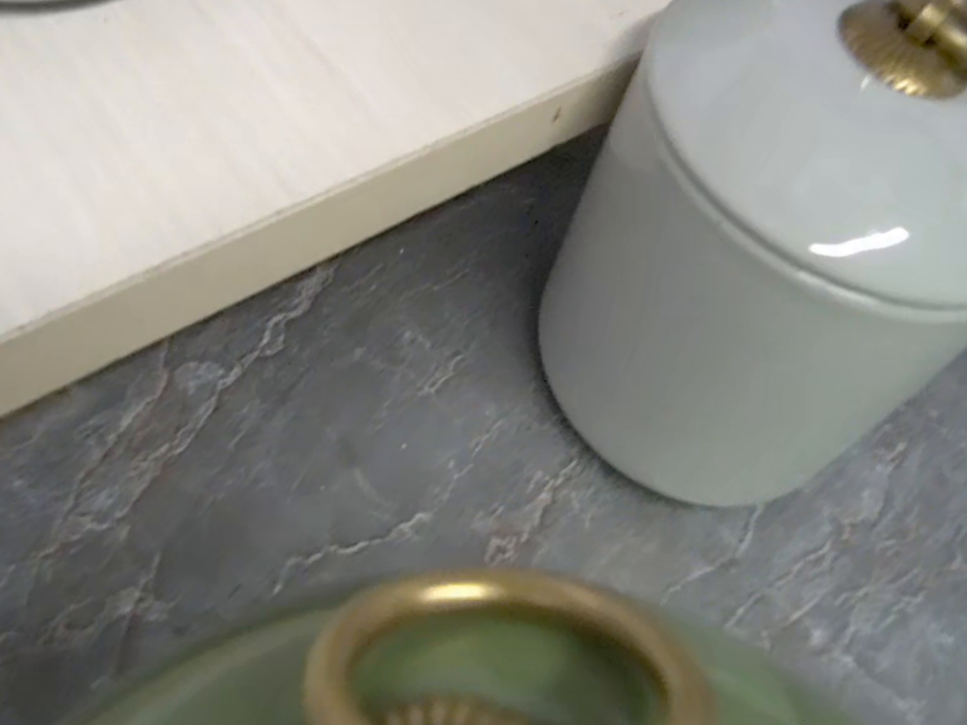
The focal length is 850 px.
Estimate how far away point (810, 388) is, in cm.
14.5
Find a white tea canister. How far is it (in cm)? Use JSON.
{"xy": [824, 210], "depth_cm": 12.4}
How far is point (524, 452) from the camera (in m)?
0.188
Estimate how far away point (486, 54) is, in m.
0.155
